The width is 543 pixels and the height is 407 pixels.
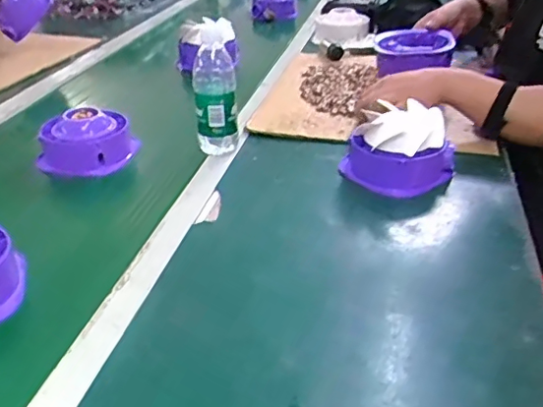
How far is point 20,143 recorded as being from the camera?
1.24m

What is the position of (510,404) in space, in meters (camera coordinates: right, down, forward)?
(0.190, 0.160, 0.456)

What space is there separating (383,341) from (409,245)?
16.1 centimetres

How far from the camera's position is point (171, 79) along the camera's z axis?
69.86 inches

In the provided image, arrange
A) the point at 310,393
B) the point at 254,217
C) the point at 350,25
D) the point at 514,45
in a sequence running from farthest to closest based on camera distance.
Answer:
the point at 350,25, the point at 514,45, the point at 254,217, the point at 310,393

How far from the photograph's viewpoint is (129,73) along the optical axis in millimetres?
1769

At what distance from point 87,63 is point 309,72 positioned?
1.658 feet

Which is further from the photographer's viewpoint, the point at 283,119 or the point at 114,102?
the point at 114,102

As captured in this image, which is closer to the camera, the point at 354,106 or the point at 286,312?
the point at 286,312

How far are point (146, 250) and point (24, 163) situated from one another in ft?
2.43

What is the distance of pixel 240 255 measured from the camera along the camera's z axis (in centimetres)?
64.2

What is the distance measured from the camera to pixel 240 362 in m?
0.49

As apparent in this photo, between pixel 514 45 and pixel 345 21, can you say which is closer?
pixel 514 45

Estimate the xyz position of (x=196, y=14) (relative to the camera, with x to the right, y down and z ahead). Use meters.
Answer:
(-0.235, -0.591, 1.787)

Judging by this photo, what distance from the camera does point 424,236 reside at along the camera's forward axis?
665 mm

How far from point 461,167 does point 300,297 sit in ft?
1.26

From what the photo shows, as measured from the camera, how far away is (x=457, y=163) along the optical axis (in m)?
0.82

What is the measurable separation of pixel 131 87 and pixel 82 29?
318 millimetres

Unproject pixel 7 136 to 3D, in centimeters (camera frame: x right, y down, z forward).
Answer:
(-56.6, -14.4, 122.7)

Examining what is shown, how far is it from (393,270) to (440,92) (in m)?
0.39

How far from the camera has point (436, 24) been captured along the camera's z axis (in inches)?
40.37

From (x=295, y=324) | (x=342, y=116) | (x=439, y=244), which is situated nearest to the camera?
(x=295, y=324)

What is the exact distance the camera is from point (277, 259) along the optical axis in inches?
25.04
